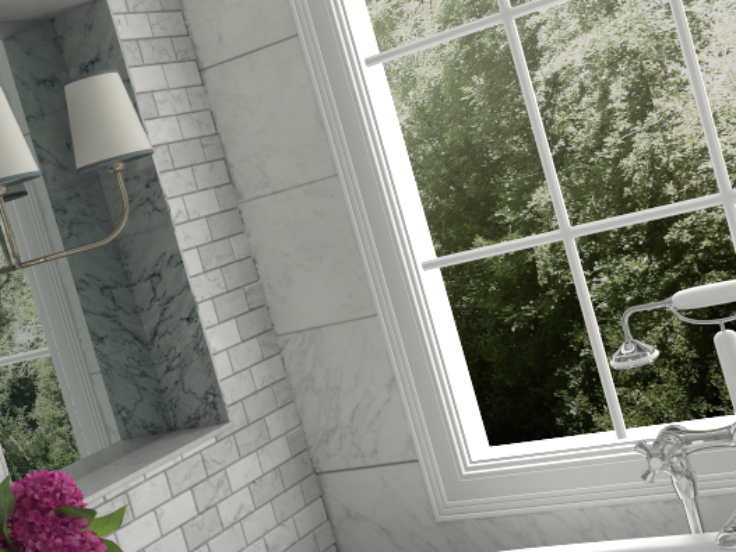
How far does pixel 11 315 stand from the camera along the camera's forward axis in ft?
9.22

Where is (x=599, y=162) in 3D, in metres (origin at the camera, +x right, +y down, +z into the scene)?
(1.52, -0.74, 8.10)

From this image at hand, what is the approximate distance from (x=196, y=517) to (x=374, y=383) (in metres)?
0.57

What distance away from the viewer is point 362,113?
119 inches

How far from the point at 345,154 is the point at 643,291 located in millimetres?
5417

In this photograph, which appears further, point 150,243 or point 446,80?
point 446,80

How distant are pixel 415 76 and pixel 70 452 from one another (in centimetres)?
612

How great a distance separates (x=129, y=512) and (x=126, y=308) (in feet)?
1.92

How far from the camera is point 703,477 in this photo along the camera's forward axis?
9.12ft

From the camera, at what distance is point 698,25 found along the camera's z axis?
24.9 ft

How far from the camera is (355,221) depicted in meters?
3.09

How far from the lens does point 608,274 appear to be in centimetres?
824

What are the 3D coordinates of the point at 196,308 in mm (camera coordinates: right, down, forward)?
(-423, 79, 3056)

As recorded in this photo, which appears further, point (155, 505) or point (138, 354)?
point (138, 354)

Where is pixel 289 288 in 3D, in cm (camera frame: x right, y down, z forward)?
(-20, 3, 325)

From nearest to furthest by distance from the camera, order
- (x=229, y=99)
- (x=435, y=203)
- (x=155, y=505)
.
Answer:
(x=155, y=505)
(x=229, y=99)
(x=435, y=203)

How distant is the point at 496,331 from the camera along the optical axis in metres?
8.75

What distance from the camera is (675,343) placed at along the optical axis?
810cm

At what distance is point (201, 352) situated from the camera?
3.08 meters

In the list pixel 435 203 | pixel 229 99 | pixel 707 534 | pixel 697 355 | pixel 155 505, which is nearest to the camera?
pixel 707 534

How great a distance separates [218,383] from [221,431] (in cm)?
12

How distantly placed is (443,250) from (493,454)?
19.0 ft

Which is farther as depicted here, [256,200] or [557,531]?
[256,200]
